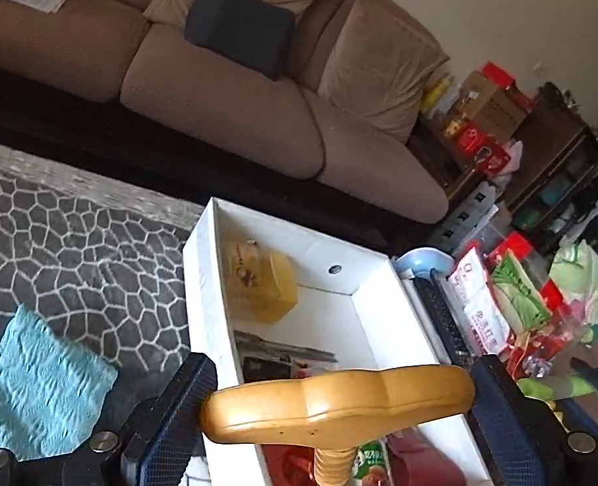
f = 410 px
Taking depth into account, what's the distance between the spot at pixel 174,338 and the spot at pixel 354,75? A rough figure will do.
Approximately 1.4 metres
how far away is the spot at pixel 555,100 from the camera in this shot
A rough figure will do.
Approximately 2.1 metres
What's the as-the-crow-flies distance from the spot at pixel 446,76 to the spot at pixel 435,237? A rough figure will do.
Approximately 0.9 metres
